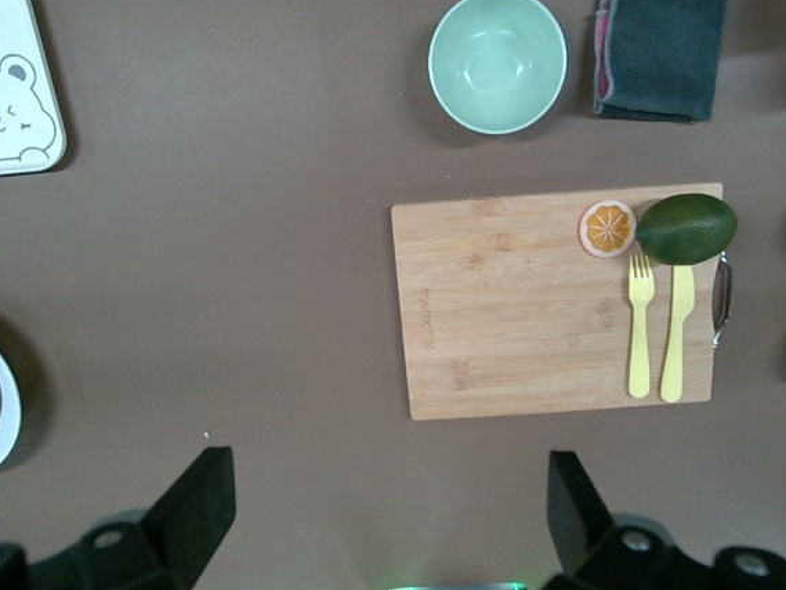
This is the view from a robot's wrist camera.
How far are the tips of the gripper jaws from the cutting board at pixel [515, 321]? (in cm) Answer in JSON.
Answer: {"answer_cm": 41.1}
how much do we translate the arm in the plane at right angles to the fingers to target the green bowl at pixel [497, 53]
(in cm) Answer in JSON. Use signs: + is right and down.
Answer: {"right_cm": 7.6, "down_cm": -22.1}
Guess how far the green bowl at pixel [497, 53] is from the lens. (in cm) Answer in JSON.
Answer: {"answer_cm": 49.6}
